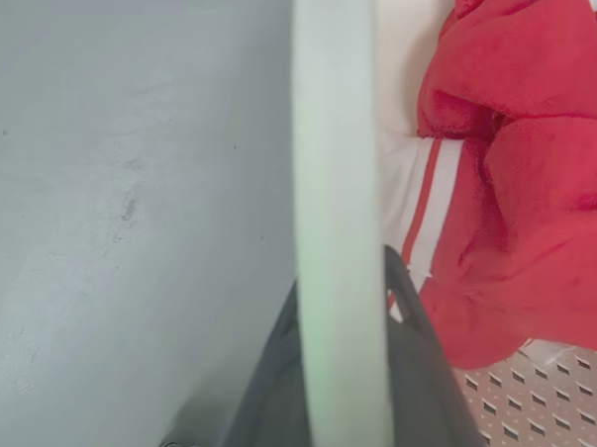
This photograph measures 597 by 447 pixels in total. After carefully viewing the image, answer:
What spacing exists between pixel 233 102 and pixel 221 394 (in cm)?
29.3

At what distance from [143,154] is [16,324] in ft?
0.635

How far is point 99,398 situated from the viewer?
1.622ft

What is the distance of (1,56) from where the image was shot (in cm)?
43.0

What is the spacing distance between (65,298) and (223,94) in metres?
0.235

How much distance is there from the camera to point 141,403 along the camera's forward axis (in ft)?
1.647

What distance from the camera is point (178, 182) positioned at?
0.467m

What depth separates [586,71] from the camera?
17.9 centimetres

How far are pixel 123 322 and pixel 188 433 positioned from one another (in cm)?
13.5

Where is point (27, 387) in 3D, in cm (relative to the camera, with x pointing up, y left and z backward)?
(-15.3, 25.2, -48.2)

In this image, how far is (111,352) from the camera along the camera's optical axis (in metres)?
0.489

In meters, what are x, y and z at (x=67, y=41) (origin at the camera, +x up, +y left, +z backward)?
(0.153, 0.192, -0.433)

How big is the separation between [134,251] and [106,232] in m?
0.029

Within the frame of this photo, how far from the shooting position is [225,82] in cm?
45.1

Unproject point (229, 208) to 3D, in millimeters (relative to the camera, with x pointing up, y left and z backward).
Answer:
(15, 65, -477)

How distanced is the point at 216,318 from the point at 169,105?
208 millimetres

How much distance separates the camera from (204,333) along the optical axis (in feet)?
1.638

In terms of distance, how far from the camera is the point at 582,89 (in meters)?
0.178
